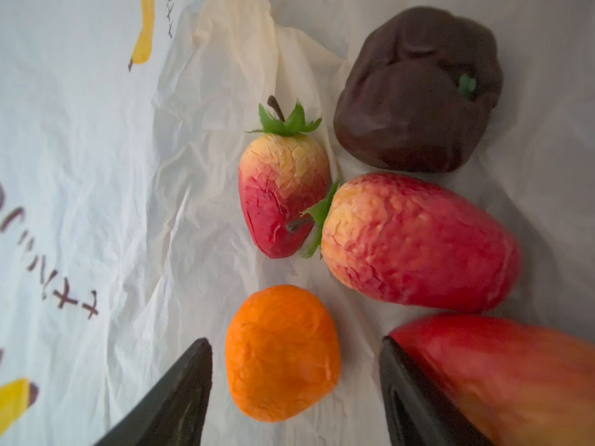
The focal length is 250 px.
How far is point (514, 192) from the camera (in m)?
0.10
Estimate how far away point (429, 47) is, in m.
0.09
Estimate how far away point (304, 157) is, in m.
0.12
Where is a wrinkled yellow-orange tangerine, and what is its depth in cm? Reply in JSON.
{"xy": [282, 335], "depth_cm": 11.0}
